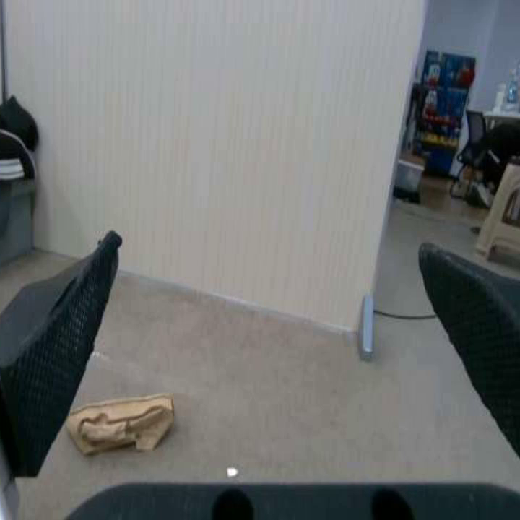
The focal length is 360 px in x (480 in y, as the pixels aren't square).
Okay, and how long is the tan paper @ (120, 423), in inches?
7.4 in
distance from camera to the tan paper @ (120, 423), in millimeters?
636 mm
